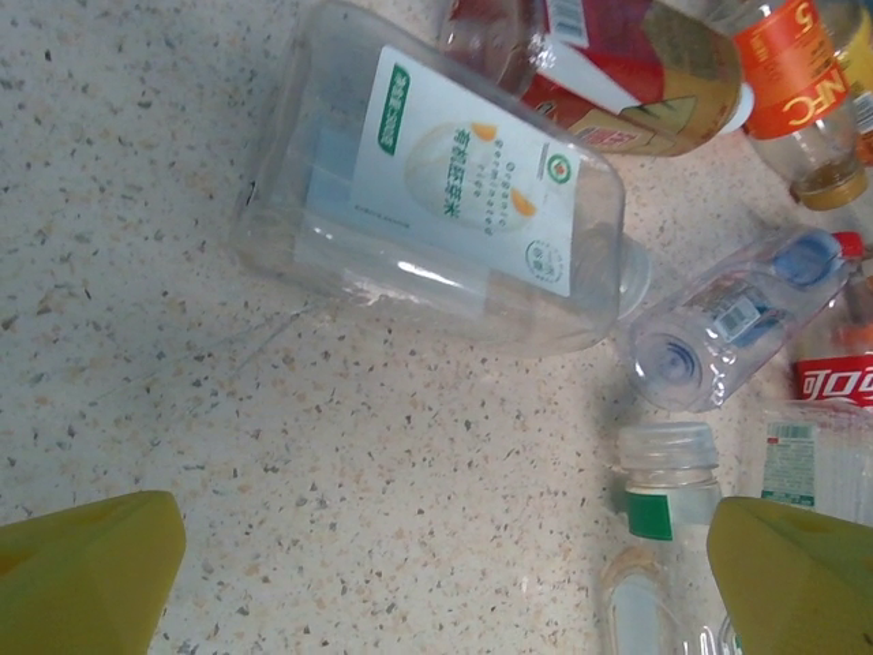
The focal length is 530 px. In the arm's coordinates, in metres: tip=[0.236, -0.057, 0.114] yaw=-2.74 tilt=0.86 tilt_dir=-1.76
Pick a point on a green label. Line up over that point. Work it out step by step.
Green label: at (398, 89)
Spot straight below the gripper: (279, 480)
Error right in the picture ≈ 0.015 m
Error up in the picture ≈ 0.122 m
Picture right, in the arm's axes = (cos(yaw), sin(yaw)) = (cos(-2.74), sin(-2.74)) = (-0.920, -0.391)
Picture up, in the arm's axes = (-sin(yaw), cos(yaw)) = (0.391, -0.920)
Move = error right × picture right + error up × picture up = 0.015 × (-0.920, -0.391) + 0.122 × (0.391, -0.920) = (0.034, -0.118) m
Target = tip + move = (0.236, -0.057) + (0.034, -0.118) = (0.270, -0.175) m
Length of the move = √(0.034² + (-0.118)²) = 0.123 m
Lined up to begin with (within 0.02 m)? 0.123 ≥ 0.02, so no
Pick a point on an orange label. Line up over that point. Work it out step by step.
Orange label: at (795, 78)
Spot straight below the gripper: (279, 480)
Error right in the picture ≈ 0.288 m
Error up in the picture ≈ 0.232 m
Picture right, in the arm's axes = (cos(yaw), sin(yaw)) = (cos(-2.74), sin(-2.74)) = (-0.920, -0.391)
Picture up, in the arm's axes = (-sin(yaw), cos(yaw)) = (0.391, -0.920)
Move = error right × picture right + error up × picture up = 0.288 × (-0.920, -0.391) + 0.232 × (0.391, -0.920) = (-0.174, -0.326) m
Target = tip + move = (0.236, -0.057) + (-0.174, -0.326) = (0.062, -0.383) m
Length of the move = √((-0.174)² + (-0.326)²) = 0.370 m
Lined up to begin with (within 0.02 m)? 0.370 ≥ 0.02, so no
